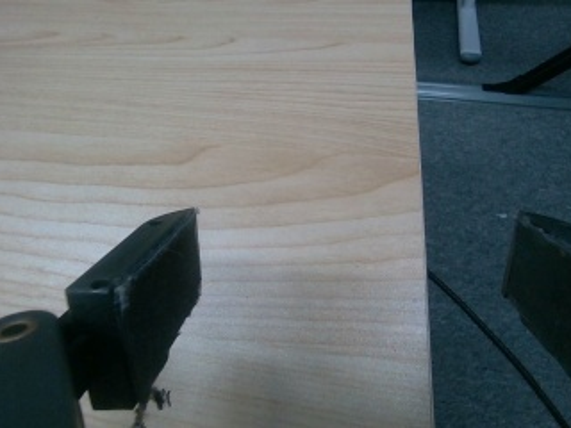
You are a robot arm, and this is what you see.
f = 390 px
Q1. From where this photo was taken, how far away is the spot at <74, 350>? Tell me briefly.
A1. Approximately 0.065 meters.

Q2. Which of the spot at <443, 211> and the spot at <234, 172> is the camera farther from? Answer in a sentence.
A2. The more distant is the spot at <443, 211>.

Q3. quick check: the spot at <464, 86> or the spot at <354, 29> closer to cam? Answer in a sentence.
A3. The spot at <354, 29> sits closer.

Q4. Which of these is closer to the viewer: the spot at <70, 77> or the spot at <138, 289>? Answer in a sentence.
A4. Pretty sure it's the spot at <138, 289>.

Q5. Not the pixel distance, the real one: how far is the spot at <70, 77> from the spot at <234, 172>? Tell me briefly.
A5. Estimated: 0.127 meters.

